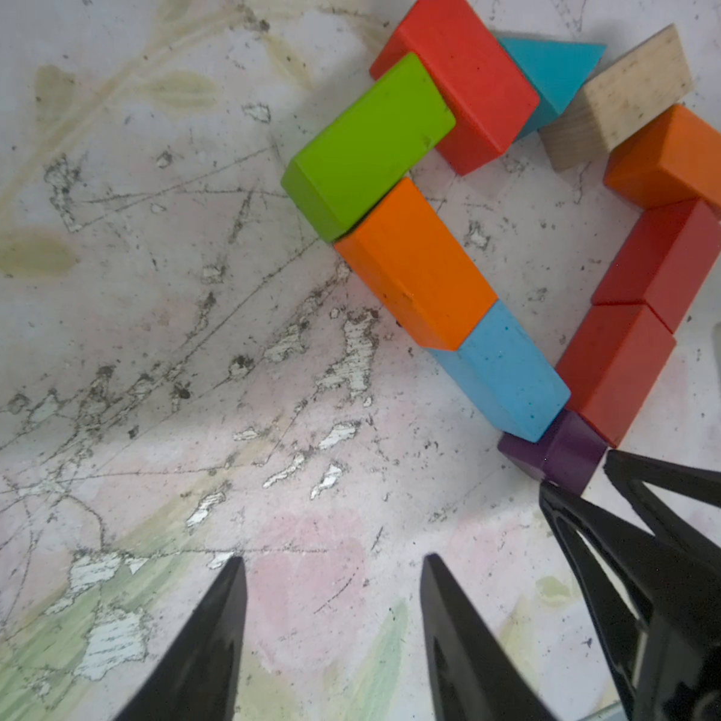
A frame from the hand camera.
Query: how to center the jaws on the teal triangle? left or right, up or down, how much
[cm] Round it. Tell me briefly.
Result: 9 centimeters right and 11 centimeters up should do it.
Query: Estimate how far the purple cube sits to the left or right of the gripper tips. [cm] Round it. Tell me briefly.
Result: That's 10 centimeters right.
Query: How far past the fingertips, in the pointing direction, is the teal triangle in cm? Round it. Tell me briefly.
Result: 13 centimeters or so.
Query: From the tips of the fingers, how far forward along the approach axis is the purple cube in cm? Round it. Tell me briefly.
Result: About 8 centimeters along the axis.
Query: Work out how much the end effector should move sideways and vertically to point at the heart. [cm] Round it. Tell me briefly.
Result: It needs 7 centimeters right and 1 centimeter up.
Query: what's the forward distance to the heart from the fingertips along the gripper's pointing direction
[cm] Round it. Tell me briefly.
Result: It's 9 centimeters.
